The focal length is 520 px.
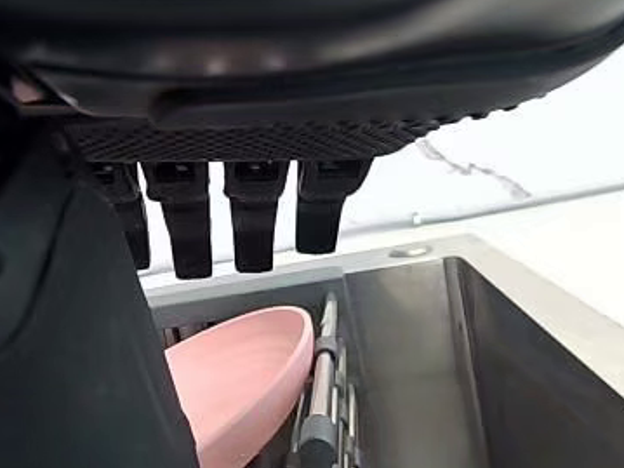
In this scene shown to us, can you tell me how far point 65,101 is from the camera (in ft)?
0.184

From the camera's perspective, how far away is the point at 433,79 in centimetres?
6.4

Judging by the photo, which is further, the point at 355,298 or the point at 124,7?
the point at 355,298

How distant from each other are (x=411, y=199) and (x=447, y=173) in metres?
0.039

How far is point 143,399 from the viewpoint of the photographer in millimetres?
69

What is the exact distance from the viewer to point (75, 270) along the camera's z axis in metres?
0.058

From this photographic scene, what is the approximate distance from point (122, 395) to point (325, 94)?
4.5cm

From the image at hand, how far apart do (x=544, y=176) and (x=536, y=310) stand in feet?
1.064

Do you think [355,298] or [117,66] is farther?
[355,298]

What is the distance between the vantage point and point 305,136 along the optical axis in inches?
3.20

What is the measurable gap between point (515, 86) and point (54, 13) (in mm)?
54

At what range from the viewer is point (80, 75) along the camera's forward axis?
5.3 centimetres

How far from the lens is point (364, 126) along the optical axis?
0.079 m

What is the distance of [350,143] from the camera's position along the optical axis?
87 millimetres

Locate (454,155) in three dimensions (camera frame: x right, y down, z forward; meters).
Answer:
(0.125, -0.071, 0.495)

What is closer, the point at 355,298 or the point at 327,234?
the point at 327,234

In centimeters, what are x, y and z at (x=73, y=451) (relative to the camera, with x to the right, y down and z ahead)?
(-2.7, 2.5, 5.9)
